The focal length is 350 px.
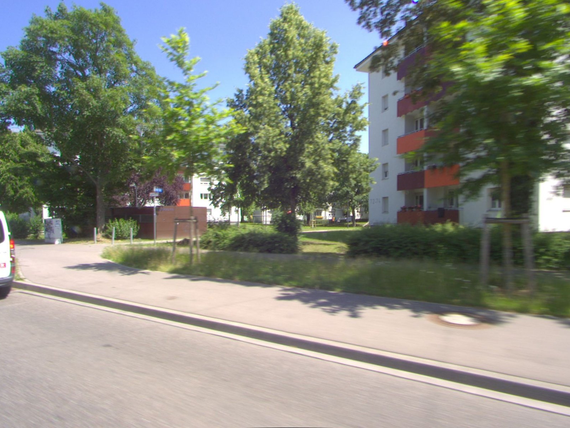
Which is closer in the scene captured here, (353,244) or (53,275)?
(53,275)

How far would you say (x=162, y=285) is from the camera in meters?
7.46

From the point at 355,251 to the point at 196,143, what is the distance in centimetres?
597

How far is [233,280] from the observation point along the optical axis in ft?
25.7

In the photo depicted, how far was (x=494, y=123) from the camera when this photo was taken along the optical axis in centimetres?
605

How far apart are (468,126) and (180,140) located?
6.62 meters

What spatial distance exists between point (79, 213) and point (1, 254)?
641 inches

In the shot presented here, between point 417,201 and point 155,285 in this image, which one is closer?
point 155,285

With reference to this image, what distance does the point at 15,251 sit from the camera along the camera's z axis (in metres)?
7.11

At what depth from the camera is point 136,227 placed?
75.8 feet

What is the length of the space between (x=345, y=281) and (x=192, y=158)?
575 centimetres

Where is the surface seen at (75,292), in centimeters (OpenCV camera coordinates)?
(-420, 151, 703)

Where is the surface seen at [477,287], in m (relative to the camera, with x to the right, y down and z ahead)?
(3.45, 1.26, 6.20)

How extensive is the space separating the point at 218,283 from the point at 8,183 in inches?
1398

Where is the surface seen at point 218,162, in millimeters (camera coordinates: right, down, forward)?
(-2070, -1544, 10906)

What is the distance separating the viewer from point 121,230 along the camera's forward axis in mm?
22154

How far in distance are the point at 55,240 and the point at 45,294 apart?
14907 millimetres

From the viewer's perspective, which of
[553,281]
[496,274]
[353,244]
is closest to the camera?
[553,281]

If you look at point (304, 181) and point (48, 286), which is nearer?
point (48, 286)

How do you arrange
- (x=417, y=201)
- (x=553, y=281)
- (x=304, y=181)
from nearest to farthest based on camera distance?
1. (x=553, y=281)
2. (x=304, y=181)
3. (x=417, y=201)

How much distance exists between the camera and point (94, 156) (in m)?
21.3

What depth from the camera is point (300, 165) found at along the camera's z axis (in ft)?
60.1

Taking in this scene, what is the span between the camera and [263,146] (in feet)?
49.4
